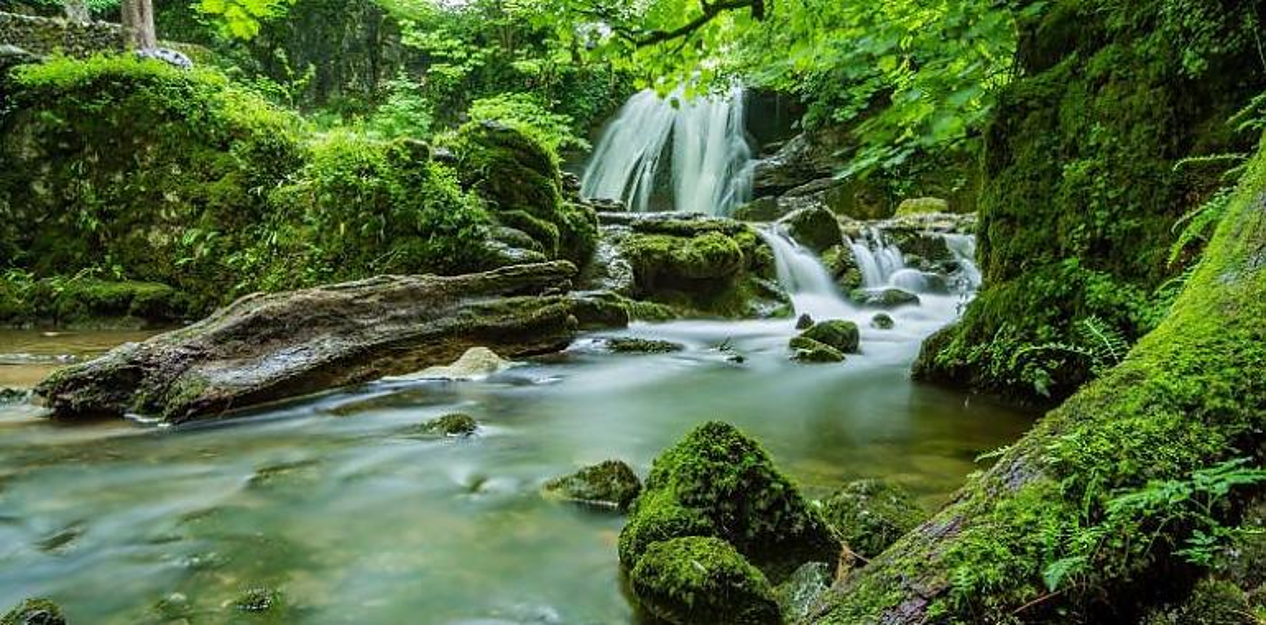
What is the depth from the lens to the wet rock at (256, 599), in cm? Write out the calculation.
Opposite edges: (232, 602), (281, 598)
Actual span across the line of sight ≈ 17.5 cm
Span in the image = √((281 - 232)² + (602 - 598)²) = 49 px
Focal length ≈ 710 px
Distance from the camera = focal length · actual span / span in the image = 710 · 17.5 / 49 = 253.6 cm
